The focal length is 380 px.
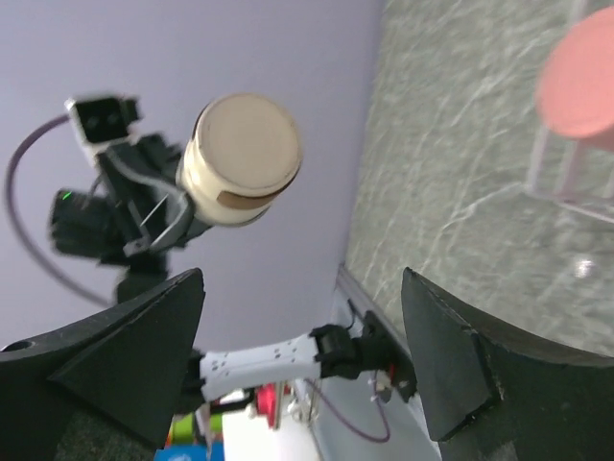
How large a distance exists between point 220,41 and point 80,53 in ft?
0.821

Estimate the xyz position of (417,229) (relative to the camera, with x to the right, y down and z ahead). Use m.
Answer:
(0.173, 0.001, 0.631)

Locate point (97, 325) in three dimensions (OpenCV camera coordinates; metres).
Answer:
(-0.051, 0.023, 0.088)

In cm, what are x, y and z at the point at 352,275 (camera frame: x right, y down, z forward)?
(9.1, 11.1, 89.5)

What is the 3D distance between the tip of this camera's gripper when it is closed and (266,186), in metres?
0.093

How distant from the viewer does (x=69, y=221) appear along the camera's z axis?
1.197 feet

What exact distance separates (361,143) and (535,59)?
18.60 inches

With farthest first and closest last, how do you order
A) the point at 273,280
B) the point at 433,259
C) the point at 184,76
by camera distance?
1. the point at 273,280
2. the point at 184,76
3. the point at 433,259

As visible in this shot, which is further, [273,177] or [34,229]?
[34,229]

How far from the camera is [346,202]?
0.904m

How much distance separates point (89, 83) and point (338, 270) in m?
0.662

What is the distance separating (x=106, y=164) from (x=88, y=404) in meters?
0.300

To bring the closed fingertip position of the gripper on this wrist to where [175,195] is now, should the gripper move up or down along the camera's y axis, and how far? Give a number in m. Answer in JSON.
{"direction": "up", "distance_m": 0.043}

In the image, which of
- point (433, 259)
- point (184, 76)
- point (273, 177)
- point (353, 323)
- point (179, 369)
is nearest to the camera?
point (179, 369)

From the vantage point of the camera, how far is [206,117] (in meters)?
0.221

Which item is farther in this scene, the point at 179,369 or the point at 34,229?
the point at 34,229

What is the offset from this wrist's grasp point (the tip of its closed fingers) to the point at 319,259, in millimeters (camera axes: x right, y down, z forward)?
(20, 59, 788)

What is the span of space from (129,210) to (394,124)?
52.7 centimetres

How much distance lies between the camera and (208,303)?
892mm

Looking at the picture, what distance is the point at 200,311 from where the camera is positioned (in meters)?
0.141

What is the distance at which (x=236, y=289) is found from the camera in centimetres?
90.1

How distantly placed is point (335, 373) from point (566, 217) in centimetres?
43.2

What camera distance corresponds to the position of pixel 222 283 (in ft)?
2.906

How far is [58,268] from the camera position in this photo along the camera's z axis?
77.7cm

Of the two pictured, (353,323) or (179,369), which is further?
(353,323)

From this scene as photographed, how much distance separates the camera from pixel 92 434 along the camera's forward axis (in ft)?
0.251

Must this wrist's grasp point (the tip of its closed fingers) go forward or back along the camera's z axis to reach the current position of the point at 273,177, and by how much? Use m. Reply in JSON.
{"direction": "forward", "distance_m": 0.081}
